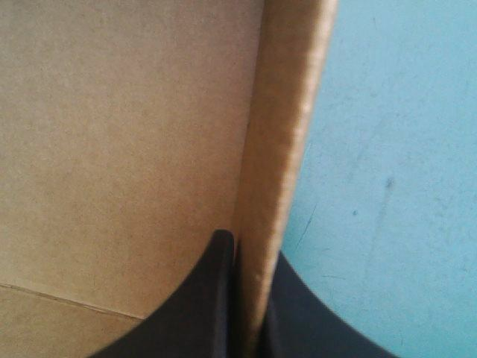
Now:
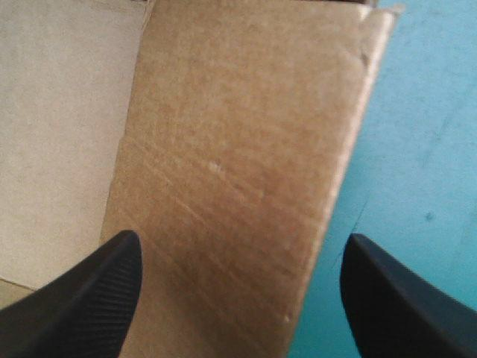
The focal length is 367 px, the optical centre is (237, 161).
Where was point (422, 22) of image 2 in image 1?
[348, 104]
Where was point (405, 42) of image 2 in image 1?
[339, 113]
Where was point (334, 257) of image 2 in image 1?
[302, 242]
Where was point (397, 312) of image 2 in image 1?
on the gripper
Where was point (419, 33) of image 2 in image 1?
[346, 110]
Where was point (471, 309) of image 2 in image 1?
on the gripper
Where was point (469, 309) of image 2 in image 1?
on the gripper
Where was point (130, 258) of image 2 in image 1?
on the gripper
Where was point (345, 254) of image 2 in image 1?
on the gripper
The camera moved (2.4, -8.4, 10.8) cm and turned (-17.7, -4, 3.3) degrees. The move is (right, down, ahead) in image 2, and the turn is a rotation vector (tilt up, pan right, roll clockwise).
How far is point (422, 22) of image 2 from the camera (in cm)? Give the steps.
Match in image 1: (348, 104)
Lens distortion: small
Without the rotation = (348, 104) rotated by (17.7, 4, -3.3) degrees = (383, -34)
Shift in y = -34 - 22 = -56 px
Pixels from centre = -34 - 161 = -195 px
Depth = (focal length * move down - pixels from centre * move ahead) / shift = (367 * (-8.4) - (-195) * 10.8) / (-56) = (-3082.8 - (-2106)) / (-56) = -976.8 / (-56) = 17.4 cm
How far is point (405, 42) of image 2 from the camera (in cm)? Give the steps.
Match in image 1: (339, 113)
Lens distortion: small
Without the rotation = (339, 113) rotated by (17.7, 4, -3.3) degrees = (372, -22)
Shift in y = -22 - 42 = -64 px
Pixels from centre = -22 - 161 = -183 px
Depth = (focal length * move down - pixels from centre * move ahead) / shift = (367 * (-8.4) - (-183) * 10.8) / (-64) = (-3082.8 - (-1976.4)) / (-64) = -1106.4 / (-64) = 17.3 cm
